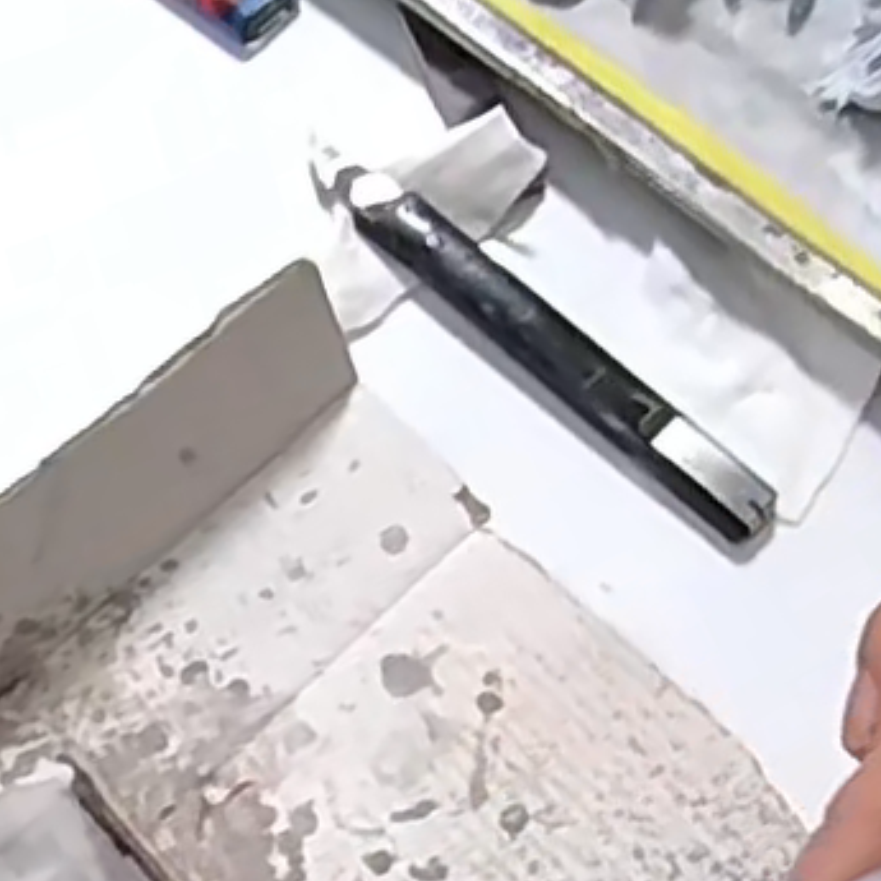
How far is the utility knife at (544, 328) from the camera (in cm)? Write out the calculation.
Edges: (318, 156), (767, 532)
Physical size across the view ~ 13.7 cm
Size in pixels = sqrt((767 - 318)**2 + (532 - 156)**2) = 586 px
Focal length ~ 1530 px
Depth = focal length * physical size / size in pixels = 1530 * 13.7 / 586 = 35.8 cm
